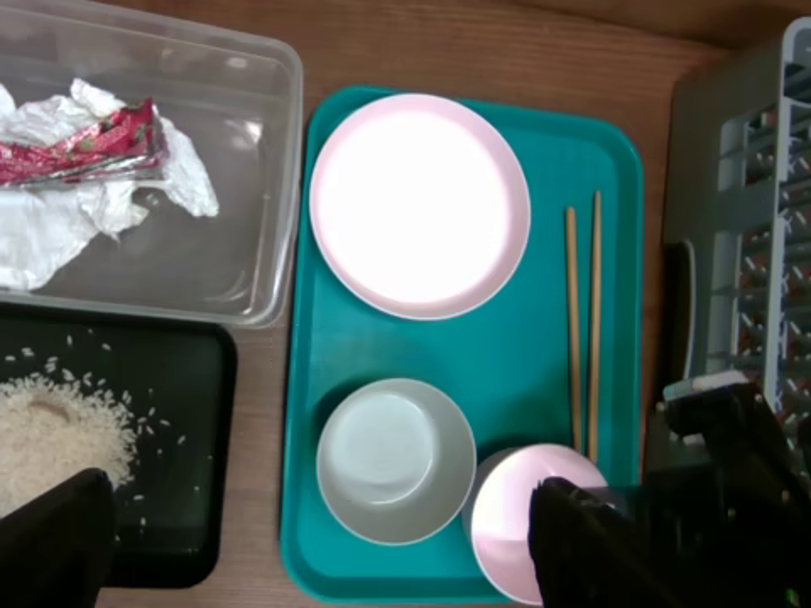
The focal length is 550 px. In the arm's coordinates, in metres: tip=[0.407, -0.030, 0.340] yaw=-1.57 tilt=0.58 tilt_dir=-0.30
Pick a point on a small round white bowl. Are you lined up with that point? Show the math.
Small round white bowl: pixel (397, 458)
Going straight down, the gripper lands at: (243, 387)
Error right in the image ~ 0.125 m
Error up in the image ~ -0.057 m
Image right, in the arm's axes = (cos(yaw), sin(yaw)) = (cos(-1.57), sin(-1.57)) = (0.001, -1.000)
Image up, in the arm's axes = (-sin(yaw), cos(yaw)) = (1.000, 0.001)
Move = error right * image right + error up * image up = 0.125 * (0.001, -1.000) + (-0.057) * (1.000, 0.001) = (-0.057, -0.125) m
Goal = tip + move = (0.407, -0.030) + (-0.057, -0.125) = (0.350, -0.155) m
Length of the move = sqrt((-0.057)**2 + (-0.125)**2) = 0.137 m
Lined up (within 0.02 m)? 0.137 >= 0.02, so no
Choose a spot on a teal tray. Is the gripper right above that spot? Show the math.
Teal tray: pixel (487, 355)
Going straight down, the gripper lands at: (243, 387)
Error right in the image ~ 0.205 m
Error up in the image ~ 0.026 m
Image right, in the arm's axes = (cos(yaw), sin(yaw)) = (cos(-1.57), sin(-1.57)) = (0.001, -1.000)
Image up, in the arm's axes = (-sin(yaw), cos(yaw)) = (1.000, 0.001)
Move = error right * image right + error up * image up = 0.205 * (0.001, -1.000) + 0.026 * (1.000, 0.001) = (0.026, -0.205) m
Goal = tip + move = (0.407, -0.030) + (0.026, -0.205) = (0.433, -0.235) m
Length of the move = sqrt(0.026**2 + (-0.205)**2) = 0.207 m
Lined up (within 0.02 m)? 0.207 >= 0.02, so no
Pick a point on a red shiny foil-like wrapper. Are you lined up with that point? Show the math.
Red shiny foil-like wrapper: pixel (115, 149)
Going straight down, the gripper lands at: (243, 387)
Error right in the image ~ -0.095 m
Error up in the image ~ 0.169 m
Image right, in the arm's axes = (cos(yaw), sin(yaw)) = (cos(-1.57), sin(-1.57)) = (0.001, -1.000)
Image up, in the arm's axes = (-sin(yaw), cos(yaw)) = (1.000, 0.001)
Move = error right * image right + error up * image up = -0.095 * (0.001, -1.000) + 0.169 * (1.000, 0.001) = (0.169, 0.095) m
Goal = tip + move = (0.407, -0.030) + (0.169, 0.095) = (0.576, 0.065) m
Length of the move = sqrt(0.169**2 + 0.095**2) = 0.194 m
Lined up (within 0.02 m)? 0.194 >= 0.02, so no
